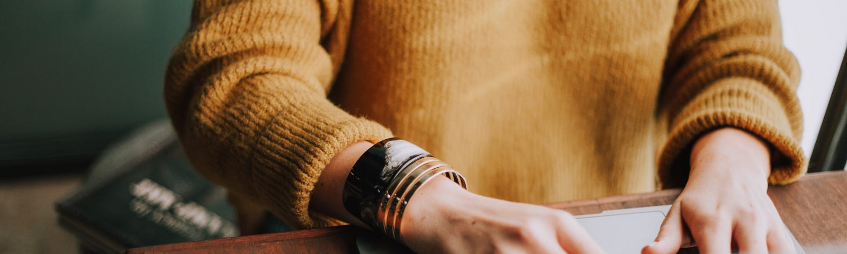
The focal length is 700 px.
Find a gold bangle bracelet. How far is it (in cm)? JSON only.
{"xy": [407, 190], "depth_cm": 46.1}
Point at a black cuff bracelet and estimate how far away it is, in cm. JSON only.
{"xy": [376, 176], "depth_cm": 46.5}
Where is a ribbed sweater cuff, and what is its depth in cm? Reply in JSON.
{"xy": [740, 115], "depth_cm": 55.9}
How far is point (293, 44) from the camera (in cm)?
57.6
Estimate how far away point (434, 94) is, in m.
0.657
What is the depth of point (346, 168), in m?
0.479
